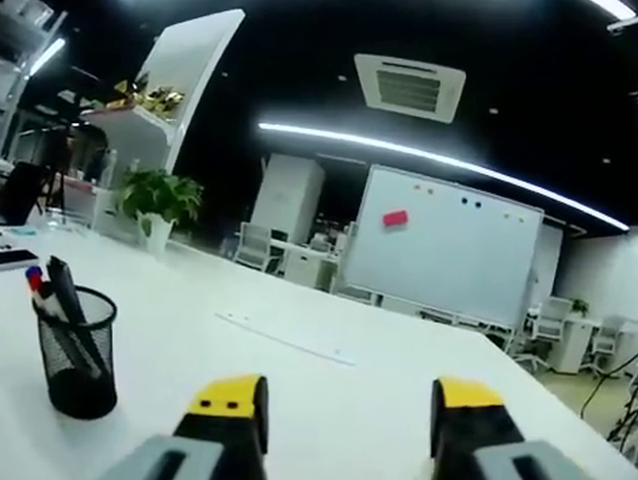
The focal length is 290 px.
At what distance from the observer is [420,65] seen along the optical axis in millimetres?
1885

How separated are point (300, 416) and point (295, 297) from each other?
60.6cm

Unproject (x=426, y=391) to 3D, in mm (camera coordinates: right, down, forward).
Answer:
(171, 252, 403)

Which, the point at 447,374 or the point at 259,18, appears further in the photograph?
the point at 259,18

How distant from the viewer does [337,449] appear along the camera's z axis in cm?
23.4

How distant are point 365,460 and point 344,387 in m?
0.162

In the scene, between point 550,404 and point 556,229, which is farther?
point 556,229

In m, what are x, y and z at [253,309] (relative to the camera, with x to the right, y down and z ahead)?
(-0.157, 0.164, 0.655)

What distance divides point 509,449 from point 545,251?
6.257 m

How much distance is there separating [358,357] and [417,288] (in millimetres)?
799

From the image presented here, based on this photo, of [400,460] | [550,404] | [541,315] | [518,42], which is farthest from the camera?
[541,315]

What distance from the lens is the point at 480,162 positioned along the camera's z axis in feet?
11.627

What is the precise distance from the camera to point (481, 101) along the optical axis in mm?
2271

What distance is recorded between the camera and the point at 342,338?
0.607 meters

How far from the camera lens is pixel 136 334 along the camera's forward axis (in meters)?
0.346

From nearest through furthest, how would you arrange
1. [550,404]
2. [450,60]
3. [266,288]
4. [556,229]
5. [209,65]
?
[550,404] < [266,288] < [209,65] < [450,60] < [556,229]

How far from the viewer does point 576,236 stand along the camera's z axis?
13.902 feet

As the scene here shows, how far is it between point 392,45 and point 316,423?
2.605 metres

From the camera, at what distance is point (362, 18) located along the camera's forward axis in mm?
1756

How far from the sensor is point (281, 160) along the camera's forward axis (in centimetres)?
596.3

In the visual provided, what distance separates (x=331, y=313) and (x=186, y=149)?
458.3 centimetres

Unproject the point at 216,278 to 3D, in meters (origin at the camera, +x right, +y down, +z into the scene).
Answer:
(-0.320, 0.117, 0.841)

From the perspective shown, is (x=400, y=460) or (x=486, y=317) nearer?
(x=400, y=460)
